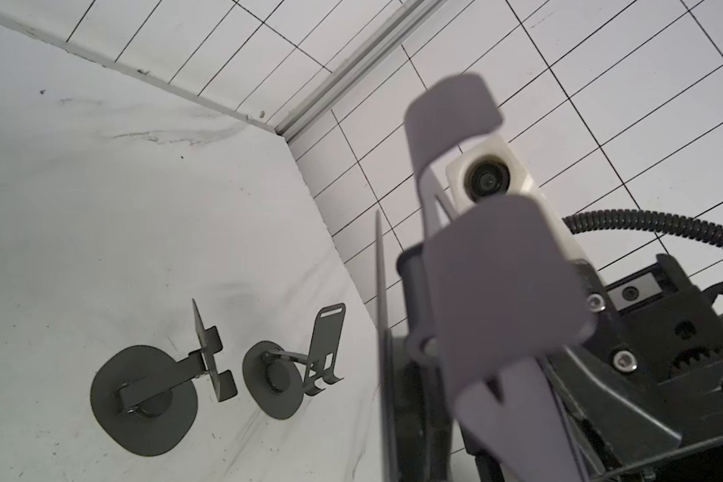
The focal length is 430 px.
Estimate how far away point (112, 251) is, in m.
0.392
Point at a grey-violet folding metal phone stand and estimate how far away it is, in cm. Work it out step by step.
Pixel: (145, 401)
Edge pixels: (132, 346), (194, 419)
Span in pixels = √((194 - 132)² + (419 - 346)²) = 96 px
True span ≈ 7.7 cm
Distance = focal length × true span / span in pixels = 430 × 7.7 / 96 = 34.5 cm
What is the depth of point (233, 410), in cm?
41.6
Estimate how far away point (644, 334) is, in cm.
15.8
